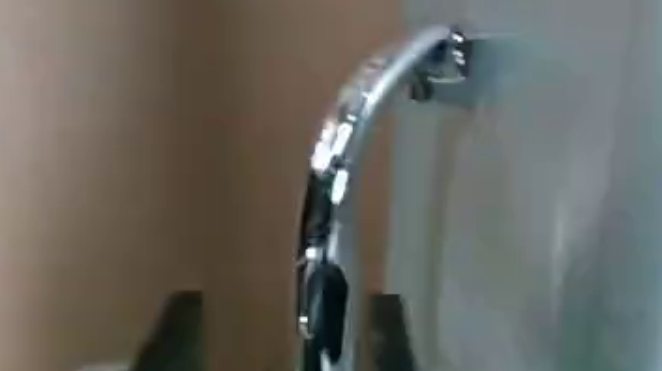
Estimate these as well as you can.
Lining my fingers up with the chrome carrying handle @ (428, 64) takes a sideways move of 40 mm to the right.
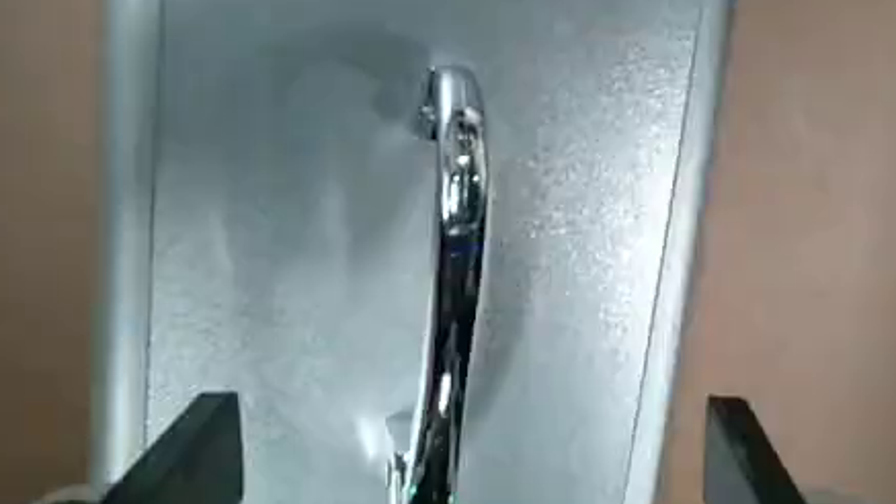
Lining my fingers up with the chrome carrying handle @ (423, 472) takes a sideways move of 11 mm to the left.
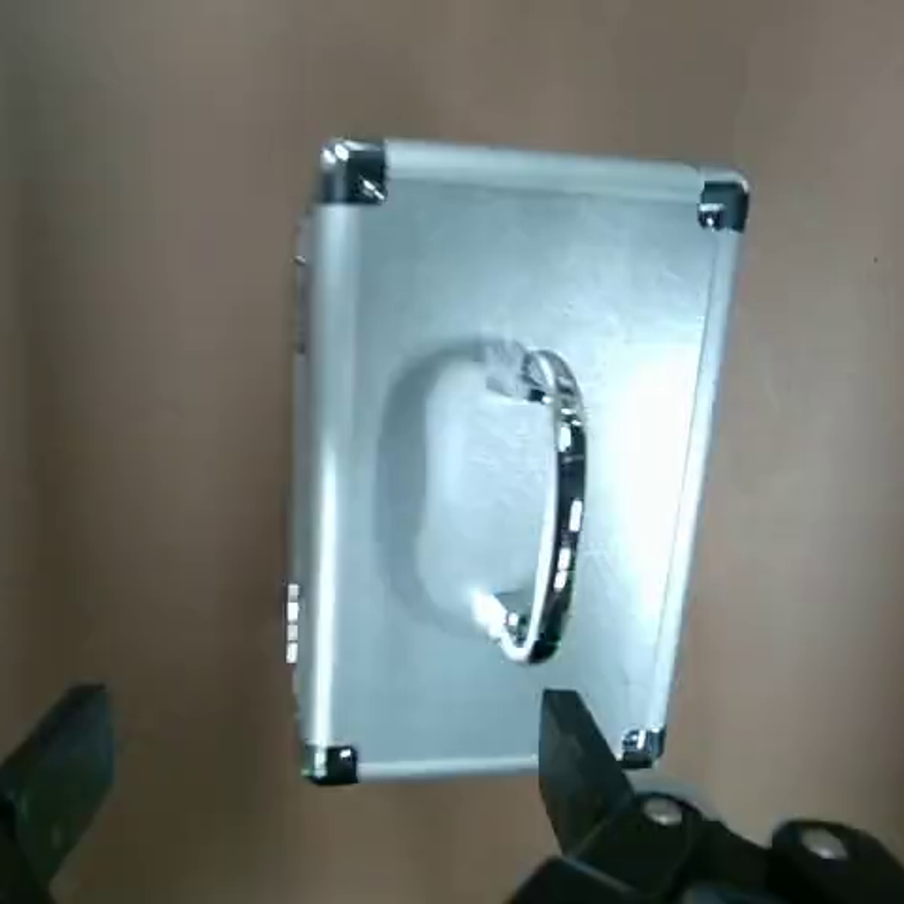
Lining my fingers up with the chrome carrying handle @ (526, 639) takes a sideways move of 60 mm to the right.
